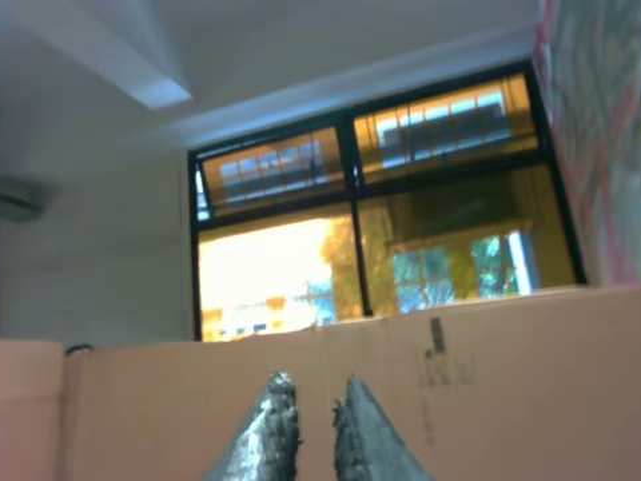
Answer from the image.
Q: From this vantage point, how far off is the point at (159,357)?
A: 1.08 m.
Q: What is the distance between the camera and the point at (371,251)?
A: 2.99 m.
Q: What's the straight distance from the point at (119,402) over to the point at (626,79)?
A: 1.80 m.
